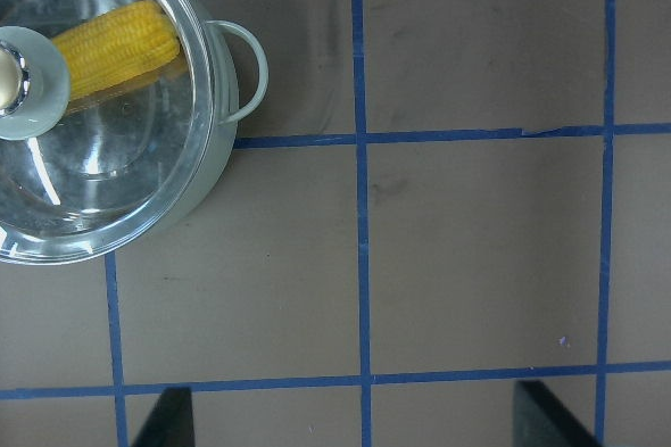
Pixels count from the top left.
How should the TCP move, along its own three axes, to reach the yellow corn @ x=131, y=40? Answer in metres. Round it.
left by 0.15 m, up by 0.16 m, forward by 0.25 m
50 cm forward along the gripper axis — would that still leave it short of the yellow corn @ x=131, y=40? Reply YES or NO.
NO
